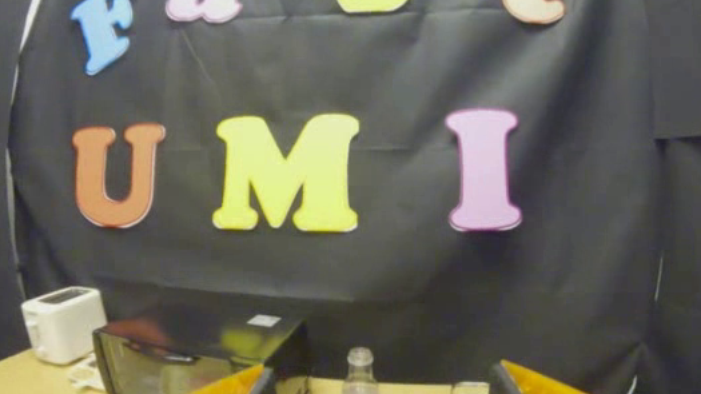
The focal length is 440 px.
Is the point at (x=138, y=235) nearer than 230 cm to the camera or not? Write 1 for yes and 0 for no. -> 1
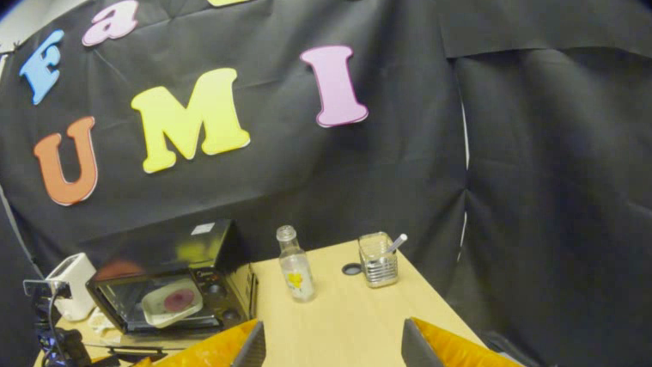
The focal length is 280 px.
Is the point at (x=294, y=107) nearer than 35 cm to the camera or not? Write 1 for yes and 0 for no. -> 0
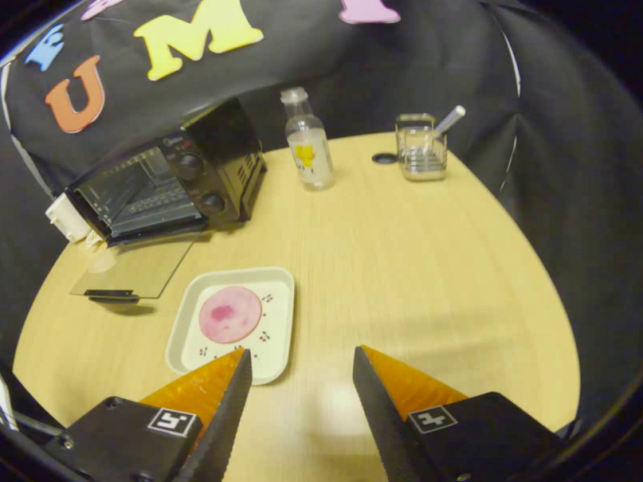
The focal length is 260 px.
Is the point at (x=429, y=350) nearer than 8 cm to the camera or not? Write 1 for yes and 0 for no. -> 0
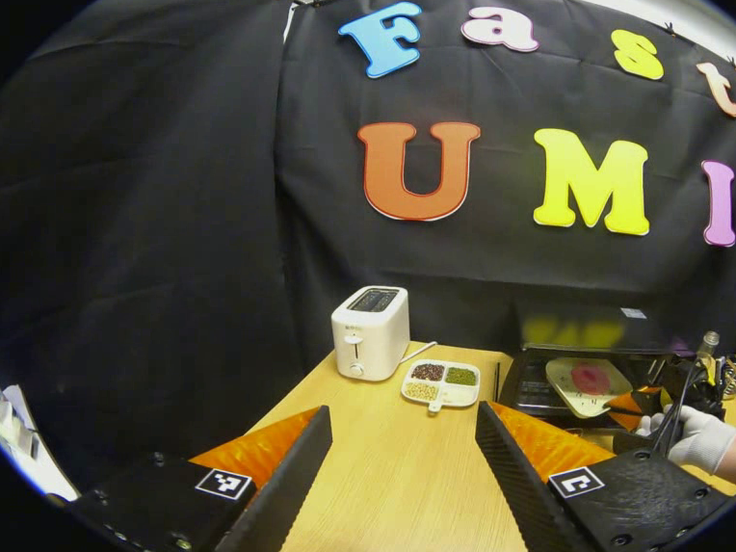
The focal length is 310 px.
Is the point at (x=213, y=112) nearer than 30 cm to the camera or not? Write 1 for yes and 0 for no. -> 0
